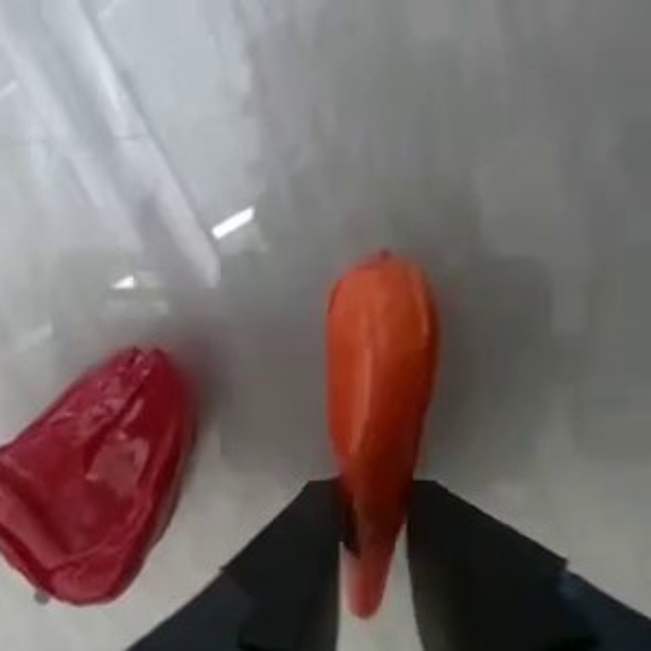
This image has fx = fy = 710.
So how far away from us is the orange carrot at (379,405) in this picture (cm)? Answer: 9.5
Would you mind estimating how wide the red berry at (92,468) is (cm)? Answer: 2.4
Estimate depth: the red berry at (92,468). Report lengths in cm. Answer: 10.2
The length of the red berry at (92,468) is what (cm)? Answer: 3.5
